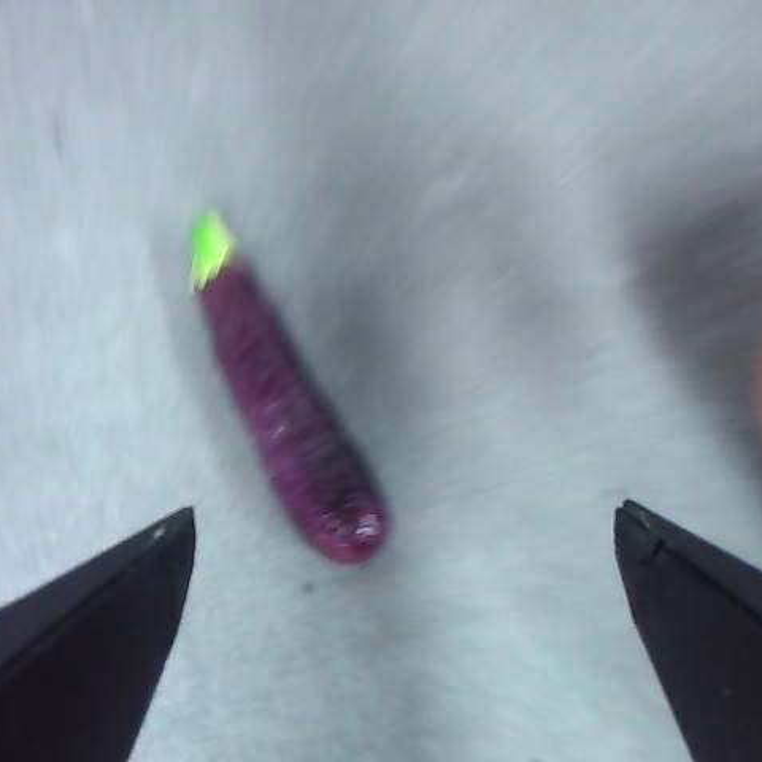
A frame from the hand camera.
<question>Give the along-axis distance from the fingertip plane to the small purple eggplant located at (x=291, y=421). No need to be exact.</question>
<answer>7 in</answer>
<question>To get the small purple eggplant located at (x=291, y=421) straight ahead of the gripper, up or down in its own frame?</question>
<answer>down</answer>
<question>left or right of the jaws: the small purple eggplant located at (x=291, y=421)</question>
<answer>left</answer>
